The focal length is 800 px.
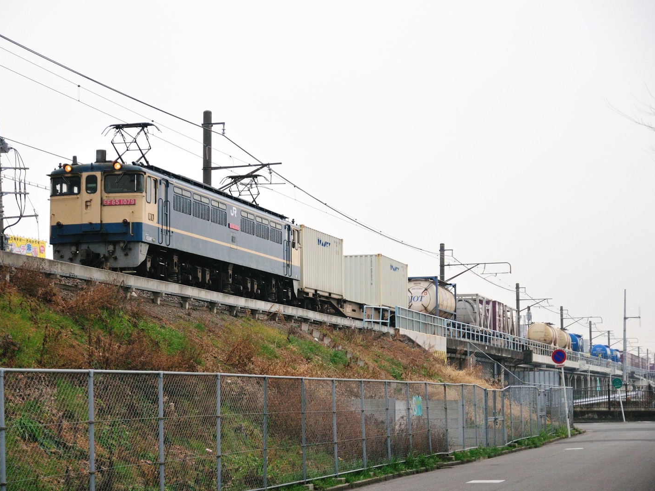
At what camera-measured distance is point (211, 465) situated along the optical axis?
11.8 m

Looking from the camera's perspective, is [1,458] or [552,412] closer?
[1,458]

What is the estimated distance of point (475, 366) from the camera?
150ft

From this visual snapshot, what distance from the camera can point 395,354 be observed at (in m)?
34.3

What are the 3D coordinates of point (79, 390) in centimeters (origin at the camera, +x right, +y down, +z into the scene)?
(-380, 223, 1221)

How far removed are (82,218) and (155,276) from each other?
2.85m

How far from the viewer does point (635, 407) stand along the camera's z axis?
4627cm

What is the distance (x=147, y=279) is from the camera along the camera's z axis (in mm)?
20263

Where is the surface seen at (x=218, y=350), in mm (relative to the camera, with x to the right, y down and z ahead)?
(-2658, 2557, 19494)

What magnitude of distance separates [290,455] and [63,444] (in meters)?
4.23

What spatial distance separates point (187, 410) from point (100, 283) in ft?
24.5

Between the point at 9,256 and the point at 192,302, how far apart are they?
23.0ft

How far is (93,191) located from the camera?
23713 millimetres

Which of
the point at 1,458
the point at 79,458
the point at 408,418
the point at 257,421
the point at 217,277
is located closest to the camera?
the point at 1,458

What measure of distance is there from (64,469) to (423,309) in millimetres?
38738

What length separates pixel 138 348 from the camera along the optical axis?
15534 millimetres

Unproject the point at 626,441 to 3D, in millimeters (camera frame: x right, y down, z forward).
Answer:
(9646, 6323, 26004)

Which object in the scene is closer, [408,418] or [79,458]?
[79,458]

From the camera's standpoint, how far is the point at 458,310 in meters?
54.4

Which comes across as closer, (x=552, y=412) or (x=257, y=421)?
(x=257, y=421)

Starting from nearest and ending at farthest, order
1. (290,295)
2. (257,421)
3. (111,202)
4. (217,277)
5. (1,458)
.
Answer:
(1,458), (257,421), (111,202), (217,277), (290,295)

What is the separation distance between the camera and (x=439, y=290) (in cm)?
4823

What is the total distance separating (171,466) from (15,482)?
278 cm
